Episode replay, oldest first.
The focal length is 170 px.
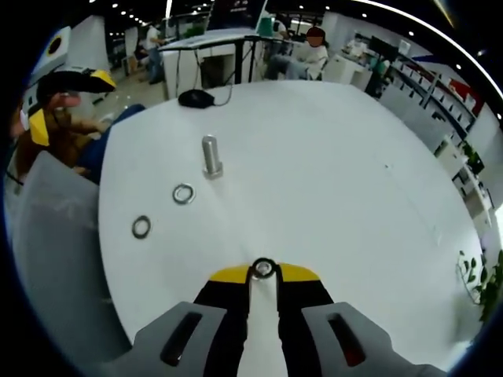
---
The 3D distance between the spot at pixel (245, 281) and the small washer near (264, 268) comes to 4.6 cm.
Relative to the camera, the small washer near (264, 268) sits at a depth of 12.4 cm.
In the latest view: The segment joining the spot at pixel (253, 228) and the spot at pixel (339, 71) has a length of 333.4 cm.
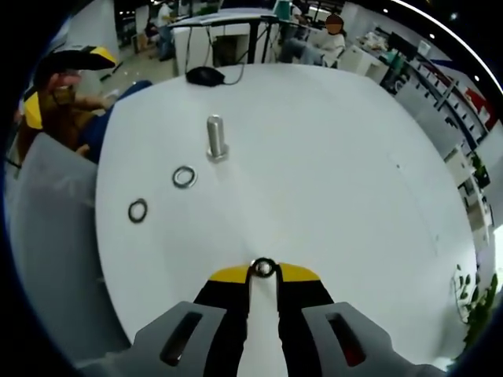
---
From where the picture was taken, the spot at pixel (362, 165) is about 26.4 cm away.
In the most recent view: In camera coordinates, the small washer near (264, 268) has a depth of 12.2 cm.
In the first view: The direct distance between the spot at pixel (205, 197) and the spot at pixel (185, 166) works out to 7.3 cm.
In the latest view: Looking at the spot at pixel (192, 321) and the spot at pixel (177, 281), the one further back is the spot at pixel (177, 281).
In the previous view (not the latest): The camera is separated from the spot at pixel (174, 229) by 19.8 cm.
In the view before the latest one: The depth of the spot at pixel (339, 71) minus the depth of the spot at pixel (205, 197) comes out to 194.5 cm.
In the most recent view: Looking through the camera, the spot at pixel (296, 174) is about 23.5 cm away.
